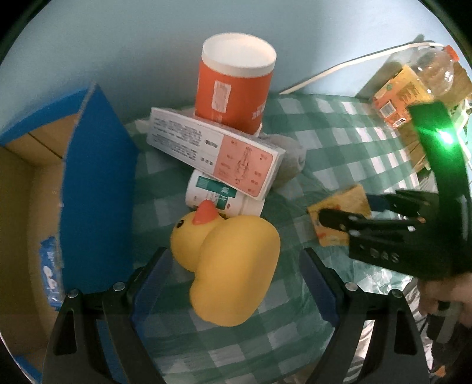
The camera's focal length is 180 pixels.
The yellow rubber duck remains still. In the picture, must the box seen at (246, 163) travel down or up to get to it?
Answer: down
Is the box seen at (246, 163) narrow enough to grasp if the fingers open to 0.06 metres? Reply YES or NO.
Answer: YES
